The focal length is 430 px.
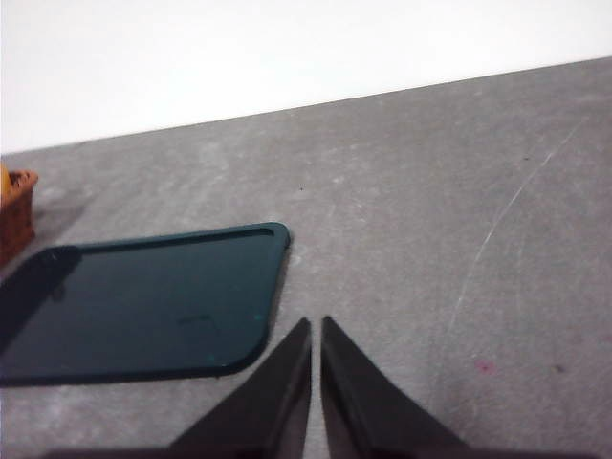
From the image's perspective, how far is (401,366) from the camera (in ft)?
0.819

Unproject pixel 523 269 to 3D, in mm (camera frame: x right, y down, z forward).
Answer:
(144, 28, 297)

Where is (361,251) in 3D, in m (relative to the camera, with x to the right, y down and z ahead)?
(0.039, 0.019, 0.350)

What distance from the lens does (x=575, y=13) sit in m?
0.604

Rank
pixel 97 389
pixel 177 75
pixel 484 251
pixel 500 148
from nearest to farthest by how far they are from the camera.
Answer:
pixel 97 389, pixel 484 251, pixel 500 148, pixel 177 75

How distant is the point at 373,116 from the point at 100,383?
18.50 inches

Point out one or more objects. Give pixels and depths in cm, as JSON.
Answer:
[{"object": "flat dark tray", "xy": [144, 301], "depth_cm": 34.5}]

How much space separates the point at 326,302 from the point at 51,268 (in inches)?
11.23

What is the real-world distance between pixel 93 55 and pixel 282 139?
1.166 feet

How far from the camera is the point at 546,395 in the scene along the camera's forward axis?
0.718 feet

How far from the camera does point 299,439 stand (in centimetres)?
10.0

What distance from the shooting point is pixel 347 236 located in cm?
37.1

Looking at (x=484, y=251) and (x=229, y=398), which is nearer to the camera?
(x=229, y=398)

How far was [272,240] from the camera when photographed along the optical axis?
1.252 ft

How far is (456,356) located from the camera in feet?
0.816

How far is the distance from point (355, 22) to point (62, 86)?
49.2 cm

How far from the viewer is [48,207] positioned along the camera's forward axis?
0.553 meters

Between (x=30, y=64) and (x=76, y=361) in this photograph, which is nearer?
(x=76, y=361)
